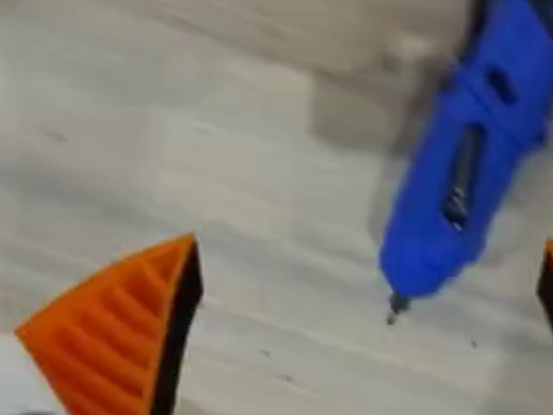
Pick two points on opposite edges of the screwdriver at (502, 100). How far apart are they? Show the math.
Actual size ~ 4.8 cm
Edge pixels: (449, 76), (550, 123)
Size in pixels = sqrt((550 - 449)**2 + (123 - 76)**2) = 111 px
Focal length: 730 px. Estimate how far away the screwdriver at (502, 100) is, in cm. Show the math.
Distance = focal length * actual size / size in pixels = 730 * 4.8 / 111 = 31.6 cm
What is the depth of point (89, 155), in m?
0.382
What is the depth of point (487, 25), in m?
0.305
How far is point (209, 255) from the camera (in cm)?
40.2
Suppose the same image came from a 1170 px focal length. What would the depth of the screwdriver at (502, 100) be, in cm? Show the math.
Distance = focal length * actual size / size in pixels = 1170 * 4.8 / 111 = 50.6 cm
